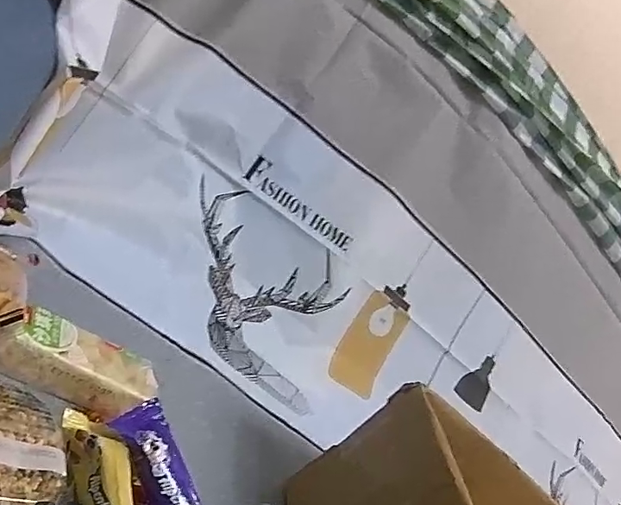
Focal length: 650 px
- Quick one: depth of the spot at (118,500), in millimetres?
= 264
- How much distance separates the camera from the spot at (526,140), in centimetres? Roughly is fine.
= 73
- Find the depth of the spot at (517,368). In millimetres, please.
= 788
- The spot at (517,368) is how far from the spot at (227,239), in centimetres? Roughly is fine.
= 42
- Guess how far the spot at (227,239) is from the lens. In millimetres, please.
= 617
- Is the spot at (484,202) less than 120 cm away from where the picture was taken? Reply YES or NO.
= YES.
